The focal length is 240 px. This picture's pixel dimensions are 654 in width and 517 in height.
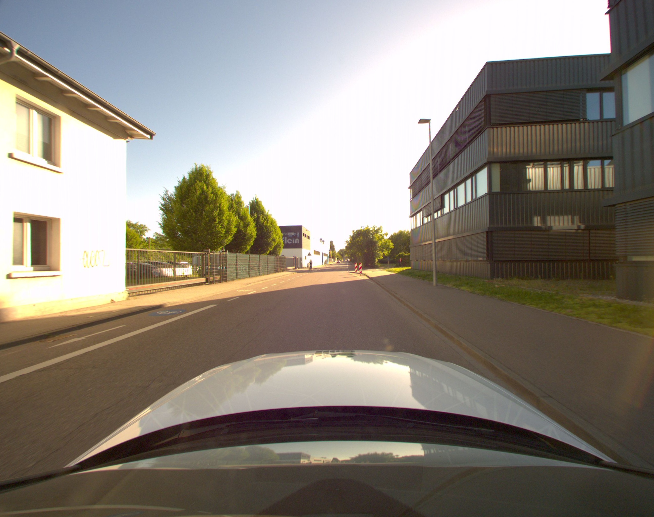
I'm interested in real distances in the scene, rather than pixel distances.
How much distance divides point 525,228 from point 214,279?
18140mm

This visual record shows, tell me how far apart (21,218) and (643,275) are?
53.4ft

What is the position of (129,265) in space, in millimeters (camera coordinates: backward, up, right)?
(-10164, -353, -8391)

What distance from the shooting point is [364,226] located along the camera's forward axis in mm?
50872

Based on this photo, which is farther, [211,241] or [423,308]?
[211,241]

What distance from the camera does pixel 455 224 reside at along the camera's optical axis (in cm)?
1677

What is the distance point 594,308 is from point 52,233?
574 inches

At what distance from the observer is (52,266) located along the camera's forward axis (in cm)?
729

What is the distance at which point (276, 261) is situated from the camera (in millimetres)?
29860

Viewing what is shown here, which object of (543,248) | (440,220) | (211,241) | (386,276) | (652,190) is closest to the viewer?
(652,190)

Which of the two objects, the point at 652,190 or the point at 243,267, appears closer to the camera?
the point at 652,190

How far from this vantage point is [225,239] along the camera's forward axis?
16.5 metres

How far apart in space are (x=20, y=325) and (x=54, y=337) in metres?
1.44

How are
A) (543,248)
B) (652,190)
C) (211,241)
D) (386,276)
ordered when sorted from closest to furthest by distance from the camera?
(652,190) < (543,248) < (211,241) < (386,276)

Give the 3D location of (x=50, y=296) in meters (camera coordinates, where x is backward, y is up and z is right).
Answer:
(-7.01, -1.13, -8.06)

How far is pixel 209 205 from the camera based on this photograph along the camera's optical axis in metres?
15.9

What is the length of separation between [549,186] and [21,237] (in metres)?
20.8

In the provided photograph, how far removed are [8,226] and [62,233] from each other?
3.89 feet

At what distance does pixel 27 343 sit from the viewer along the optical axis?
5.01 metres

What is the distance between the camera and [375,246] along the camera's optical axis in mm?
45996

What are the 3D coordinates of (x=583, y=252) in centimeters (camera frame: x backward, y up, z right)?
(-1230, 25, 1265)

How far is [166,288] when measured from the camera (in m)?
12.1

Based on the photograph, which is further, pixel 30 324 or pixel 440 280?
pixel 440 280
